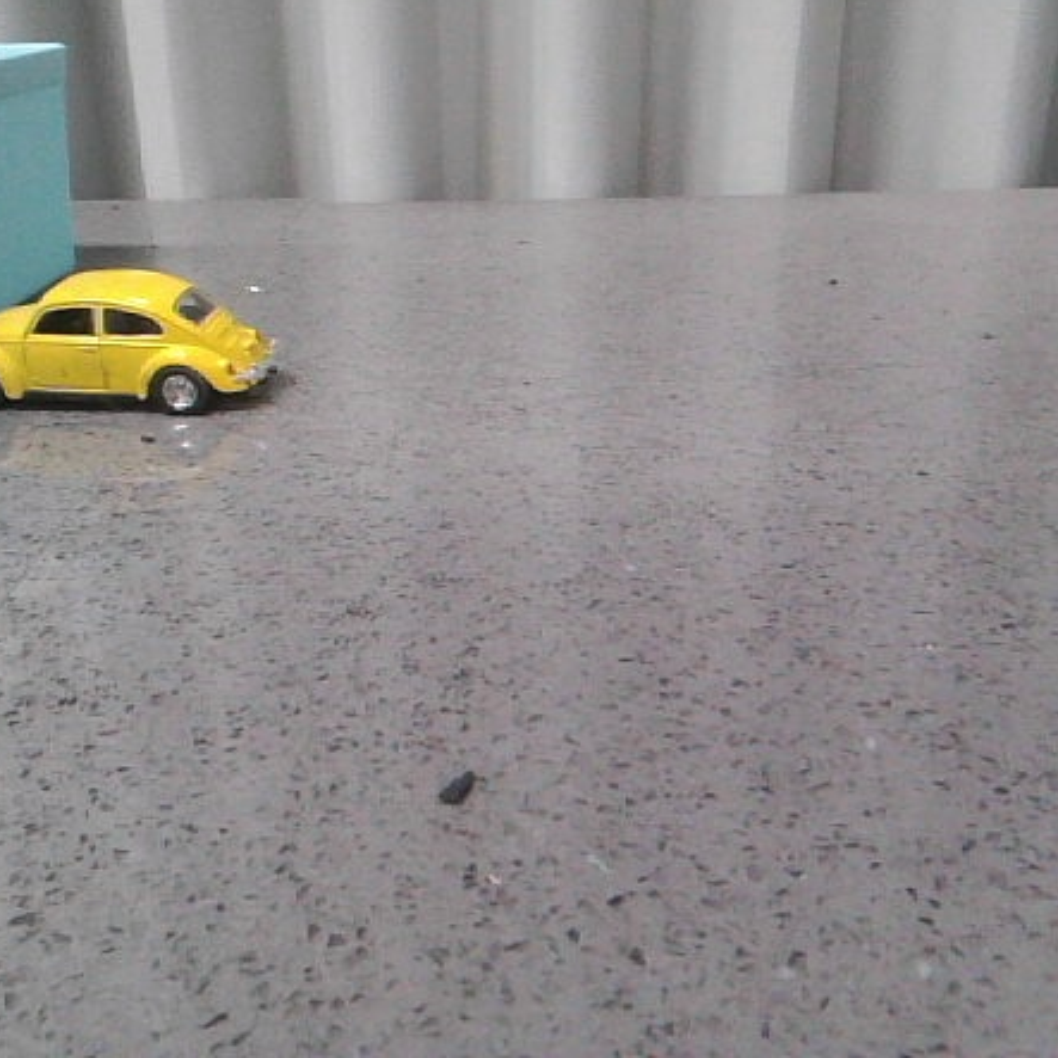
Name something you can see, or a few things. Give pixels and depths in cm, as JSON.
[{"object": "yellow toy beetle car", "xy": [156, 335], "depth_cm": 37.9}, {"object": "grey pleated curtain", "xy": [208, 53], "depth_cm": 71.4}]
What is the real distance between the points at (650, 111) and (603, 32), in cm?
10.2
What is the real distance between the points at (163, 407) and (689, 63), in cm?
49.7
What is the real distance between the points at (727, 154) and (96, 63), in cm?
42.4
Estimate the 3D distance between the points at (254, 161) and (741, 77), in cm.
31.0
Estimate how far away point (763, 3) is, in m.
0.685
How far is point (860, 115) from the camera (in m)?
0.777
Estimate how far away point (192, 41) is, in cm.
70.2
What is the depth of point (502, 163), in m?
0.793
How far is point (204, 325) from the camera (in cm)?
38.7
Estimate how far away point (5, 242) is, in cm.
49.0
